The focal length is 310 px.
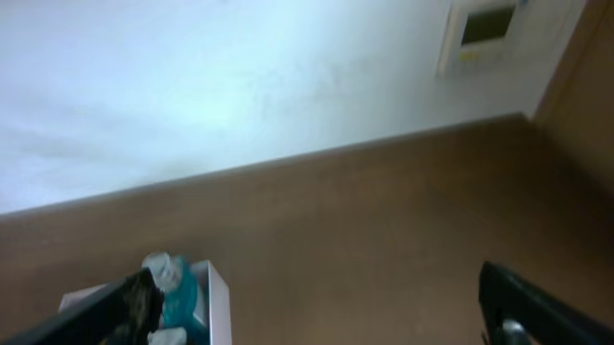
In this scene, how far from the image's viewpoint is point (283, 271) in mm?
490

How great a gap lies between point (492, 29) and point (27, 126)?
2.628ft

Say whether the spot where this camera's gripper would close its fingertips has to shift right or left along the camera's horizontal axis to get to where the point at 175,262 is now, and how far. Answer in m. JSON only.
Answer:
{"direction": "left", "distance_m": 0.146}

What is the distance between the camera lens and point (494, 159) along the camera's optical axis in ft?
1.986

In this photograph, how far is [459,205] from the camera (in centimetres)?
54.3

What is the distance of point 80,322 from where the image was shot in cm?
6.4

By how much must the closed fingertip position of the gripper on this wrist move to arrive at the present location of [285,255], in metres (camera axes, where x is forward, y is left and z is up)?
(0.415, 0.031, -0.102)

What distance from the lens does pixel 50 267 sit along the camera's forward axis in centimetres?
53.6

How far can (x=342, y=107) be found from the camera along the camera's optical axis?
59.8 centimetres

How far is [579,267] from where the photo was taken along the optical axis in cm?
45.0

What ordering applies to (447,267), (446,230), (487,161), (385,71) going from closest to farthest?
(447,267) → (446,230) → (385,71) → (487,161)

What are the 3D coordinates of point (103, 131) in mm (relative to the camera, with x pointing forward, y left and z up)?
(547, 356, 71)

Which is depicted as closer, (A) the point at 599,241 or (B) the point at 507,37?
(A) the point at 599,241

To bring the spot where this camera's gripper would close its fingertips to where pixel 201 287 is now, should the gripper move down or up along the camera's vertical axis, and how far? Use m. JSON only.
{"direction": "down", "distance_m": 0.122}

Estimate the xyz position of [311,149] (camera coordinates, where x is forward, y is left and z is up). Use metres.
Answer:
(0.661, -0.015, 0.048)

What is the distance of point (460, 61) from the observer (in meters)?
0.558

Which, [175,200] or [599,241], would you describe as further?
[175,200]

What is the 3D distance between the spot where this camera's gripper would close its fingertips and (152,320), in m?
0.044

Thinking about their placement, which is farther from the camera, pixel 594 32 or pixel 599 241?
pixel 594 32

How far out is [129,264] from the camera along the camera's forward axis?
52.7 cm

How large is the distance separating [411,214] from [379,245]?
0.086 m

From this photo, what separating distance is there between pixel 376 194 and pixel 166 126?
0.403 meters

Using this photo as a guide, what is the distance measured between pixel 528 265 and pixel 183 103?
1.985 ft

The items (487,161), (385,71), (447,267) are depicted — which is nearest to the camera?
(447,267)

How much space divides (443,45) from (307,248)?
418 millimetres

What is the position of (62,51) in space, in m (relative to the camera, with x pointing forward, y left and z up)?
(0.444, 0.348, 0.174)

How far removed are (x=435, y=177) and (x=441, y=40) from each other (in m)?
0.244
